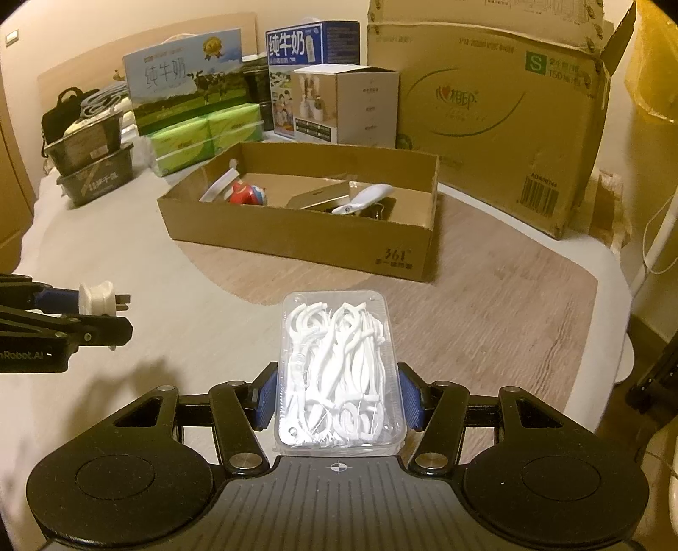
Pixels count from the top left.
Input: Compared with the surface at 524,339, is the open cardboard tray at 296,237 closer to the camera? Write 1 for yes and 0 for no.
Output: 0
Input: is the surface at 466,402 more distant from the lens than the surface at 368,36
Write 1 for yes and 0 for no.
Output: 0
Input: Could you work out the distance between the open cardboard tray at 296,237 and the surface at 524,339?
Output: Approximately 9.9 inches.
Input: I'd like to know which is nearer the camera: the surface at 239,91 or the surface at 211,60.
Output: The surface at 211,60.
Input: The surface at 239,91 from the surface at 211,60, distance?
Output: Approximately 4.4 inches.
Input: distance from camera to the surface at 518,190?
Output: Approximately 15.4 inches.
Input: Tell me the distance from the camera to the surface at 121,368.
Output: Approximately 9.6 inches.
